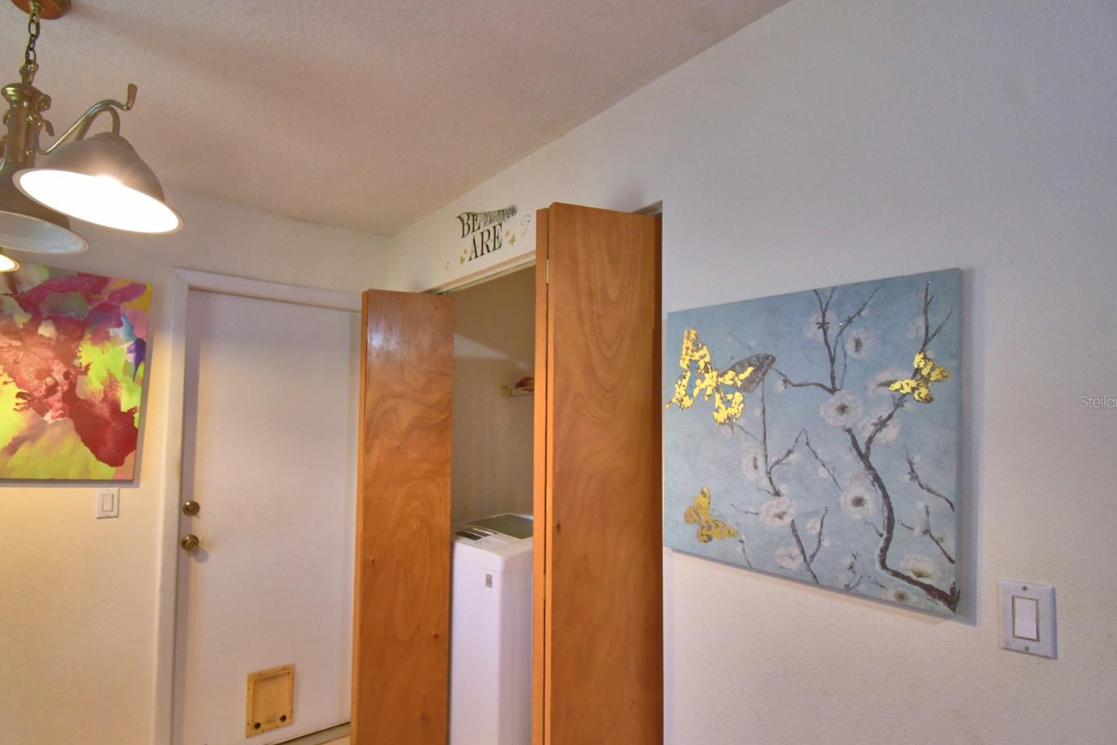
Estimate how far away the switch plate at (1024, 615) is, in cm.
87.9
